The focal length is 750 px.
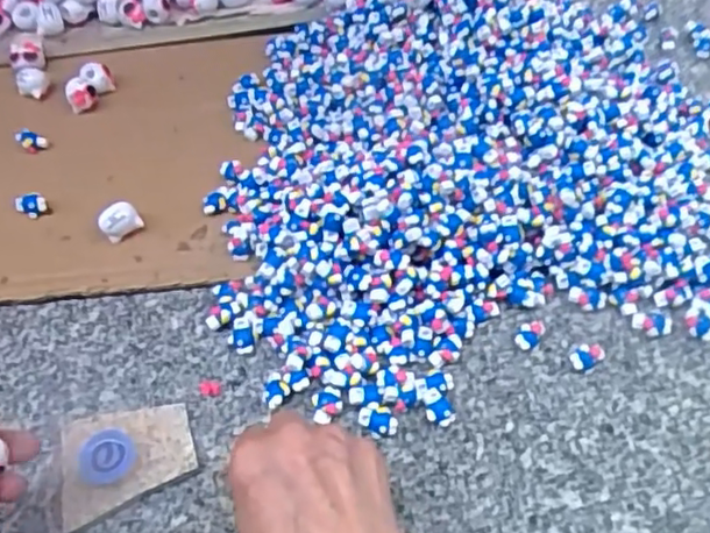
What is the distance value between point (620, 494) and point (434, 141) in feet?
0.836

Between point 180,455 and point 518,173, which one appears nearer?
point 180,455

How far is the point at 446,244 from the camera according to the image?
46.9 cm

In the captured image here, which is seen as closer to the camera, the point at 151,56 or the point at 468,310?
the point at 468,310

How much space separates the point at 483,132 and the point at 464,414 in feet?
0.649

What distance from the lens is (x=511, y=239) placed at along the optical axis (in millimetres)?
474

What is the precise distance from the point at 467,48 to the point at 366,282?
21.0 cm

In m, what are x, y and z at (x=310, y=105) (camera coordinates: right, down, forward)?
(-0.034, -0.123, 0.573)

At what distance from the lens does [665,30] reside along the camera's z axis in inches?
25.04

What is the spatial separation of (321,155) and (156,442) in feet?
0.772

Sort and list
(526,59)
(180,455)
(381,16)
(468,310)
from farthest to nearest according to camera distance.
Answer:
(381,16)
(526,59)
(468,310)
(180,455)

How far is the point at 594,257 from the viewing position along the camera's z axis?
1.555 ft

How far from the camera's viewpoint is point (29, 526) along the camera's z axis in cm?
40.9

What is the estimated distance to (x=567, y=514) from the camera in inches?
15.86

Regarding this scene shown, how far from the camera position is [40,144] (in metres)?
0.576

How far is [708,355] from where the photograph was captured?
45.6 centimetres

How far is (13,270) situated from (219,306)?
5.84 inches

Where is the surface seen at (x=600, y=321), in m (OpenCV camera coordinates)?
(0.155, 0.035, 0.475)

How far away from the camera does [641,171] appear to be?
502 millimetres

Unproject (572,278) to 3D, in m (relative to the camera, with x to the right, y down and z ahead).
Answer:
(0.139, 0.008, 0.479)

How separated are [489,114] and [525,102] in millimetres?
26

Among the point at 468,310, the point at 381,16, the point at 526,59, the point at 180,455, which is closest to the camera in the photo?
the point at 180,455

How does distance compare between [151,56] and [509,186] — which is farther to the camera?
[151,56]
